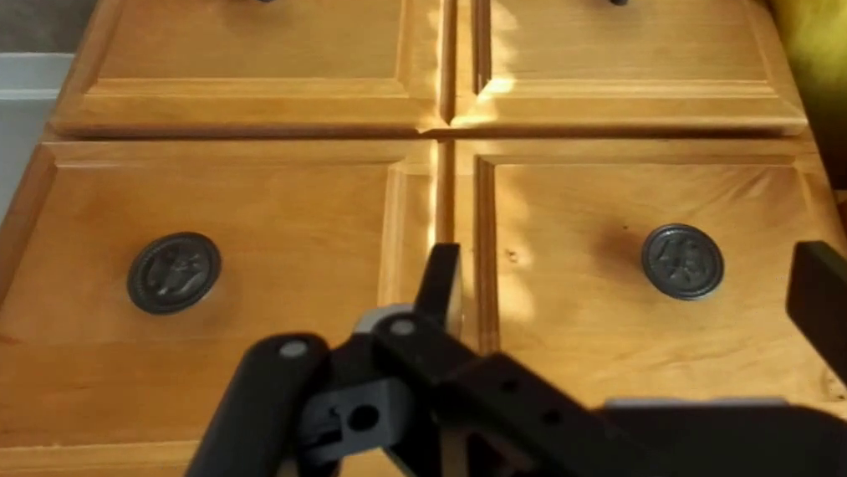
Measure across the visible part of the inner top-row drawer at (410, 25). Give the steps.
True size ≈ 34.8 cm
Edges: (88, 26), (772, 24)
Size in the image = √((772 − 88)² + (26 − 24)²) = 684 px
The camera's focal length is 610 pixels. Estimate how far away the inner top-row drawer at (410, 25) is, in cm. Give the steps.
Distance = focal length × true size ÷ size in the image = 610 × 34.8 ÷ 684 = 31.0 cm
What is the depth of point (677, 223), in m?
0.238
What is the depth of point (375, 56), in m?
0.297
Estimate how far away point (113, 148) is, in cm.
26.6
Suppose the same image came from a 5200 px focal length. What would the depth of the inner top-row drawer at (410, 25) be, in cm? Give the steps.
Distance = focal length × true size ÷ size in the image = 5200 × 34.8 ÷ 684 = 264.6 cm
